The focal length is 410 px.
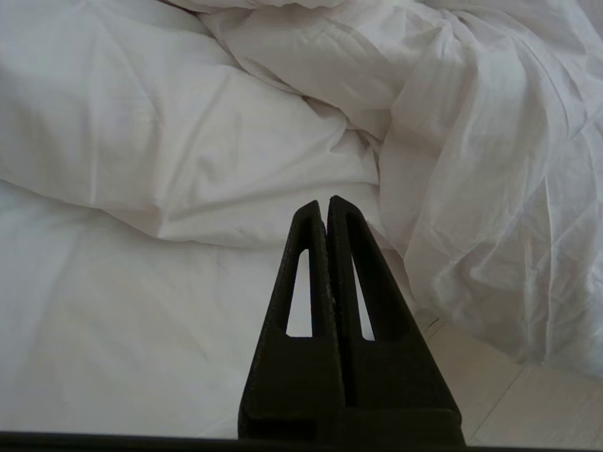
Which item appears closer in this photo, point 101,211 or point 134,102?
point 134,102

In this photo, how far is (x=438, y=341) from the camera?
0.897m

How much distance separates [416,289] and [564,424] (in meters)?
0.860

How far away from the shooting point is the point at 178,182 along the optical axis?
0.262 metres

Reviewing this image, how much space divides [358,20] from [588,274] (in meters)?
0.227

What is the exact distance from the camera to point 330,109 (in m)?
0.296

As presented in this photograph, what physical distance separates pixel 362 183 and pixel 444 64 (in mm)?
100

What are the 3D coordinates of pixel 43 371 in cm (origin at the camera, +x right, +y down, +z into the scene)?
(-15.5, 8.7, 23.5)

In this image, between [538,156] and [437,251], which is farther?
[437,251]

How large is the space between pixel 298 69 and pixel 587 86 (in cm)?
18.1

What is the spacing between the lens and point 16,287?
0.836 ft

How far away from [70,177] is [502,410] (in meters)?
0.959

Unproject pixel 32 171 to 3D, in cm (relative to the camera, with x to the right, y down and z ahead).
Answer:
(-18.0, -3.6, 26.5)

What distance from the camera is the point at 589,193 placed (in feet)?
0.847

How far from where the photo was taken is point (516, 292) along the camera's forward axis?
29.8 cm

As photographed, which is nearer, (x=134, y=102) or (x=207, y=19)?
(x=134, y=102)

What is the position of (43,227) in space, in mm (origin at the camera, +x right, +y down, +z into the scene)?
(-184, 1, 283)

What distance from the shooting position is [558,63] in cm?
25.0

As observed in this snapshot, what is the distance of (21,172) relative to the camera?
268 mm

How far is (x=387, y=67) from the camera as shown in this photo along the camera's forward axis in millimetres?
265

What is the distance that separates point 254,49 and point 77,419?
270 millimetres
